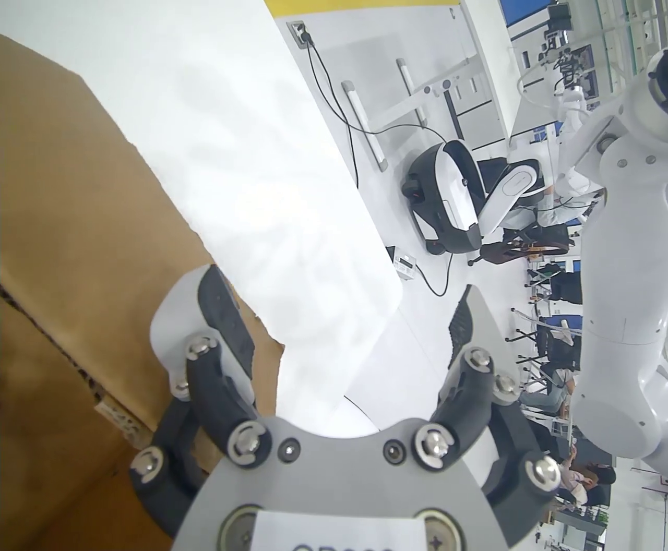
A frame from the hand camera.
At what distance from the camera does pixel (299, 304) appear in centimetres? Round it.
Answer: approx. 31 cm
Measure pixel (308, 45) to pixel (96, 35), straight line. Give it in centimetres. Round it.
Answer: approx. 132 cm
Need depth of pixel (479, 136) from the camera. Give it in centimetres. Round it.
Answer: approx. 229 cm
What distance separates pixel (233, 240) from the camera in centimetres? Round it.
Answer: approx. 25 cm
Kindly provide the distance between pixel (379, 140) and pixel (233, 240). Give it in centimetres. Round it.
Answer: approx. 145 cm
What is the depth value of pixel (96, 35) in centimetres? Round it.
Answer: approx. 17 cm
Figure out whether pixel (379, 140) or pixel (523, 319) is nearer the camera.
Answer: pixel (379, 140)
